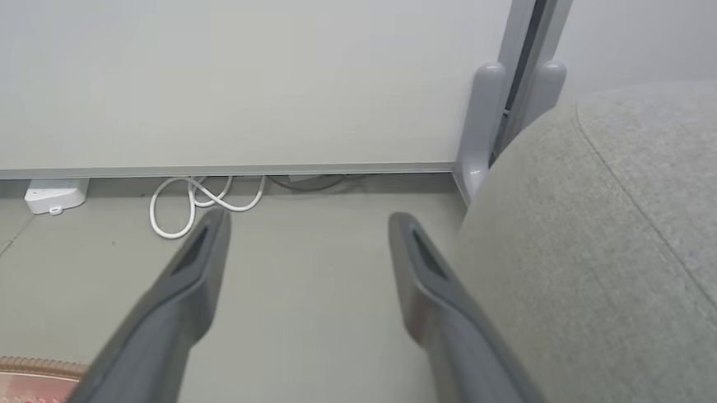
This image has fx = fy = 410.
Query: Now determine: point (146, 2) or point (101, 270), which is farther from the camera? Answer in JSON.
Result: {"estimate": "point (101, 270)"}
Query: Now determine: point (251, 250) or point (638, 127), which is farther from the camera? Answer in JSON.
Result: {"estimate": "point (251, 250)"}
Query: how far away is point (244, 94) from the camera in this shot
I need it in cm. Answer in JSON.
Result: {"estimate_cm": 55.3}
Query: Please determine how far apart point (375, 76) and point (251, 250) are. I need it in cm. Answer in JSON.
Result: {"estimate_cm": 31.3}
